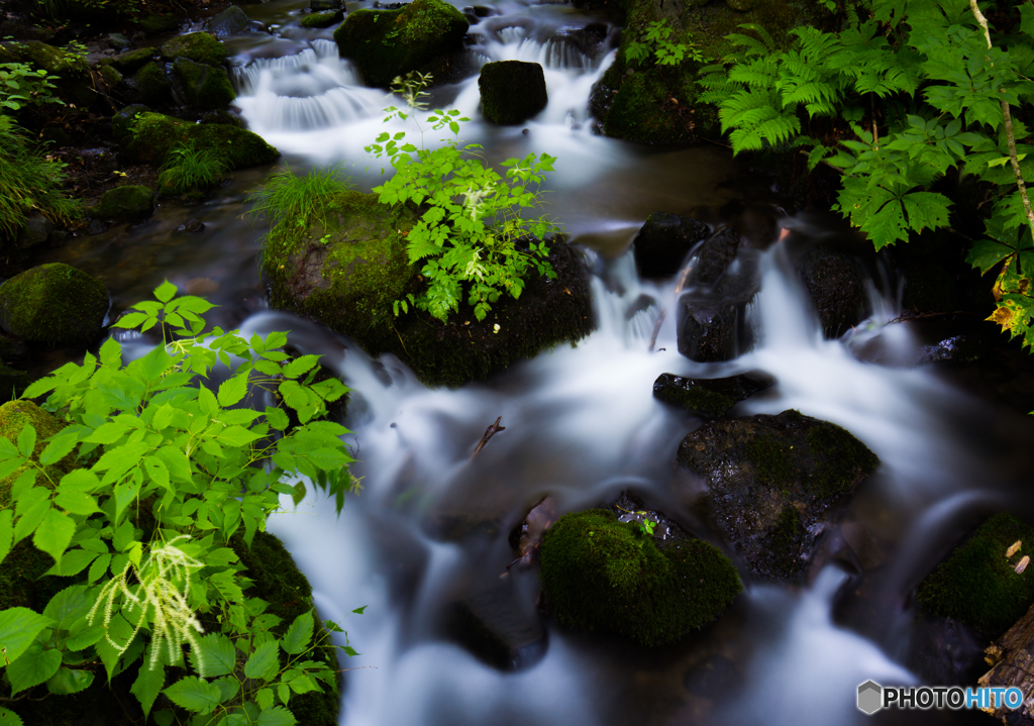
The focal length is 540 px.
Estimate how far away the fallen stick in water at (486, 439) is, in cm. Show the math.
Endpoints: (469, 458), (504, 426)
Physical span ≈ 36.6 cm
Span in pixels = √((504 − 469)² + (458 − 426)²) = 47 px
Depth = focal length × physical span ÷ span in pixels = 540 × 36.6 ÷ 47 = 420.5 cm
